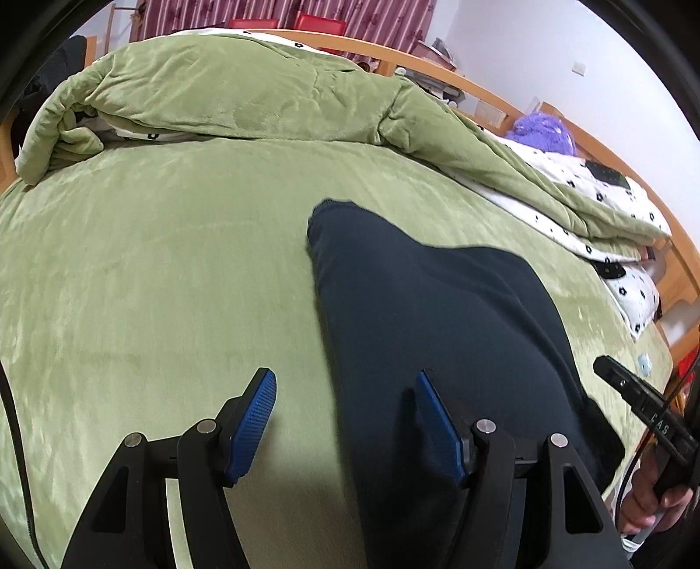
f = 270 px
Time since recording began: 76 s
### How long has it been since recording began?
It has been 76 seconds since recording began.

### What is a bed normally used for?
Sleeping and resting.

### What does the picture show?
A two-fingered gripper is held over a bed with green bedding and a dark piece of clothing laid on it.

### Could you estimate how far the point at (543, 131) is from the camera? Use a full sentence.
The point at (543, 131) has a depth from the camera of 73.6 cm.

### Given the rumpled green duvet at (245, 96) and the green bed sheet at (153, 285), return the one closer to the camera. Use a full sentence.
Of the rumpled green duvet at (245, 96) and the green bed sheet at (153, 285), nearest the camera position is the green bed sheet.

